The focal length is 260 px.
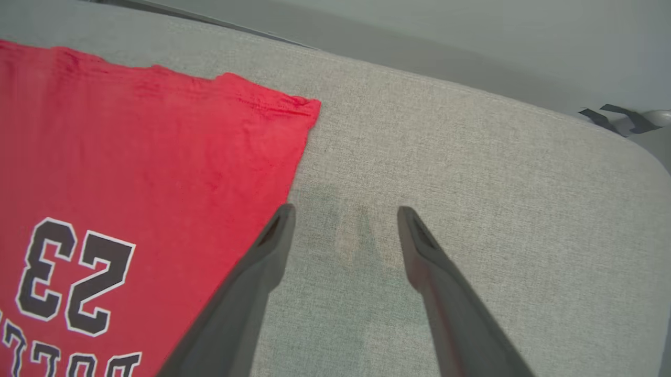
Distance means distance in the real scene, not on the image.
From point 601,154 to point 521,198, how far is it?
0.340 ft

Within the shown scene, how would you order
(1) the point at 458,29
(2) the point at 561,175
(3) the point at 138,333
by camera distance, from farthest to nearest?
(1) the point at 458,29, (2) the point at 561,175, (3) the point at 138,333

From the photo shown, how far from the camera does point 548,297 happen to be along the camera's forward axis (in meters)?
0.21

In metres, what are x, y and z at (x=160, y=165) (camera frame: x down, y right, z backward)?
(-0.017, -0.138, -0.203)

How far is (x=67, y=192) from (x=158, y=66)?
0.412ft

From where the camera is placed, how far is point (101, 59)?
0.21 m

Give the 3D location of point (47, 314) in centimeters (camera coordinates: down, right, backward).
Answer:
(9.9, -22.3, -18.8)

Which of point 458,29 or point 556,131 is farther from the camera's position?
point 458,29

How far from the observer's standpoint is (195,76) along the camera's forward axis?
21.9 centimetres

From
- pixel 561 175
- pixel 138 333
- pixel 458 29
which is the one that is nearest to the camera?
pixel 138 333

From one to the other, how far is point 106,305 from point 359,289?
0.638 feet

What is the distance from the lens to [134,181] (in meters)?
0.20

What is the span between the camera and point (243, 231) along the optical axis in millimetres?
200

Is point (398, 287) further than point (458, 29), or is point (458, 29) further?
point (458, 29)

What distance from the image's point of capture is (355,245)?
20.6 centimetres

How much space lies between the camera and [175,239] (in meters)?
0.20

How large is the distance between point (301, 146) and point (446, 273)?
0.529ft

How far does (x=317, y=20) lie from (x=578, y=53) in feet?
1.14

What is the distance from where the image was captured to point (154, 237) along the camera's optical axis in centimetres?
19.6

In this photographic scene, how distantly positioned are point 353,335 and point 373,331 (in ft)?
0.05

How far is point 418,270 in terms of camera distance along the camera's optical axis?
8.4cm

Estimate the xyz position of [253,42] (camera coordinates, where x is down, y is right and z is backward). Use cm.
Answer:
(-13.2, -7.3, -23.1)

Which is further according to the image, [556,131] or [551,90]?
[551,90]
